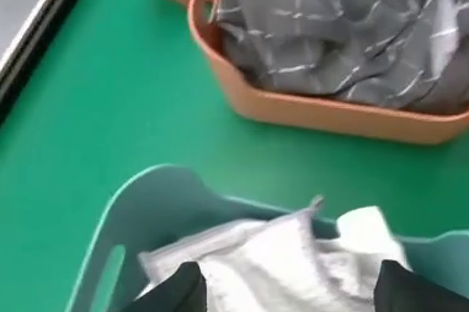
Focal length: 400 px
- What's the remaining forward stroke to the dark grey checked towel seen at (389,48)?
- ~26.1 centimeters
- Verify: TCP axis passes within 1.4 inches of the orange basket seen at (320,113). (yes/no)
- no
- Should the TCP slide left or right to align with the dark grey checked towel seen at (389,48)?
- right
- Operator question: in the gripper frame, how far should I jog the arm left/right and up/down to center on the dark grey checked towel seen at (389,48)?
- right: 10.3 centimeters and up: 7.3 centimeters
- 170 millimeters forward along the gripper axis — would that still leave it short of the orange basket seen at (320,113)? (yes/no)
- yes
